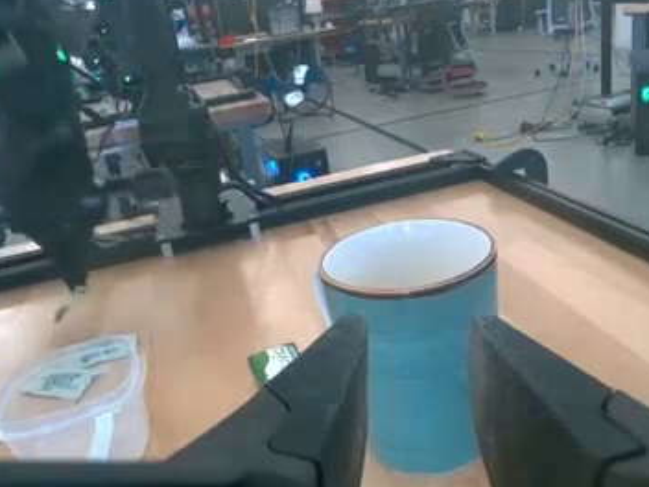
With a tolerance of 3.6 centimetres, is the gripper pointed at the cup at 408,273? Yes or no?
No
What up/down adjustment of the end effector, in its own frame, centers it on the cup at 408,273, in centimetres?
Down: 5.9 centimetres
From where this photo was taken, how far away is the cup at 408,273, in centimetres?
29.4 centimetres
